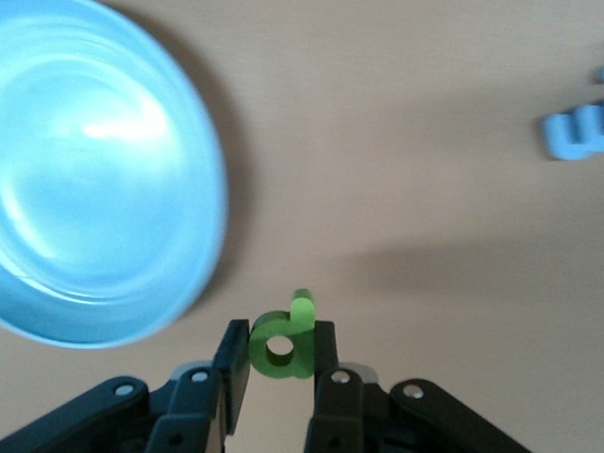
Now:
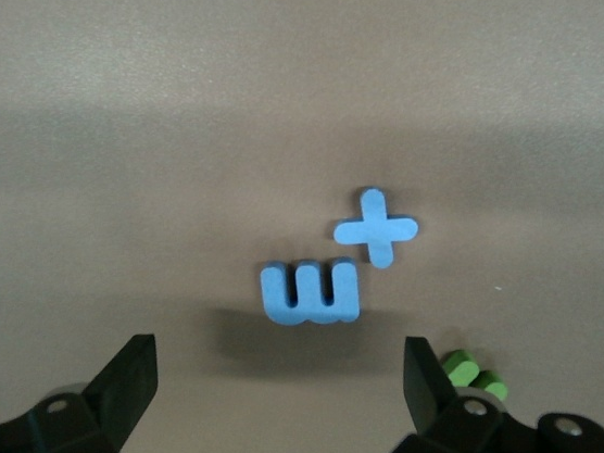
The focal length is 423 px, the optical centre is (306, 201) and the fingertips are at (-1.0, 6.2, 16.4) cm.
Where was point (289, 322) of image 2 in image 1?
[578, 156]
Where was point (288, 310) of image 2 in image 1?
[577, 147]
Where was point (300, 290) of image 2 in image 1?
[585, 128]
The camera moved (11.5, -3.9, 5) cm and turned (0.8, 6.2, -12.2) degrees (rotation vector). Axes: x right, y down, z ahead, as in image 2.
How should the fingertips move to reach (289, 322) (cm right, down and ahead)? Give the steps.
Same point in image 1: (578, 156)
Lens distortion: small
Corrected for the turn = (578, 156) rotated by (-0.8, -6.2, 12.2) degrees = (520, 215)
Disparity in x = 520 − 289 = 231 px
Pixels from centre = 520 − 306 = 214 px
Depth = (focal length × move right − pixels from centre × move ahead) / disparity = (423 × 11.5 − 214 × 5) / 231 = (4864.5 − 1070) / 231 = 3794.5 / 231 = 16.4 cm
Right of the camera = (x − centre x) × depth / focal length = (289 − 306) × 16.4 / 423 = -0.7 cm
Down from the camera = (y − centre y) × depth / focal length = (322 − 201) × 16.4 / 423 = 4.7 cm
From the fingertips = (right, down, depth) − fingertips = (-0.7, 4.7, 16.4) − (-1.0, 6.2, 16.4) = (0.3, -1.5, 0.0) cm
Between the fingers? maybe
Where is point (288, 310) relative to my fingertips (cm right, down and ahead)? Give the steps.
Same point in image 1: (577, 147)
Lens distortion: small
Corrected for the turn = (577, 147) rotated by (-0.8, -6.2, 12.2) degrees = (521, 206)
Disparity in x = 521 − 288 = 233 px
Pixels from centre = 521 − 306 = 215 px
Depth = (focal length × move right − pixels from centre × move ahead) / disparity = (423 × 11.5 − 215 × 5) / 233 = (4864.5 − 1075) / 233 = 3789.5 / 233 = 16.3 cm
Right of the camera = (x − centre x) × depth / focal length = (288 − 306) × 16.3 / 423 = -0.7 cm
Down from the camera = (y − centre y) × depth / focal length = (310 − 201) × 16.3 / 423 = 4.2 cm
From the fingertips = (right, down, depth) − fingertips = (-0.7, 4.2, 16.3) − (-1.0, 6.2, 16.4) = (0.3, -2.0, -0.1) cm
Between the fingers? no
